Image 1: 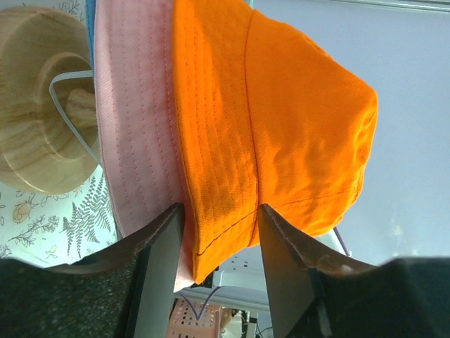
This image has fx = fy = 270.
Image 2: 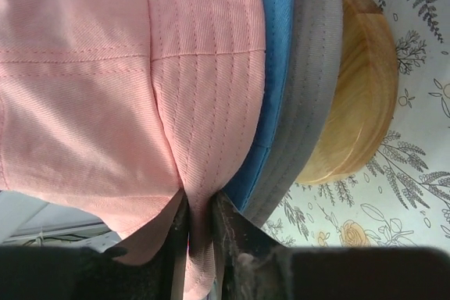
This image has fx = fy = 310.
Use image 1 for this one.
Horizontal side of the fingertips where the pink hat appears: left
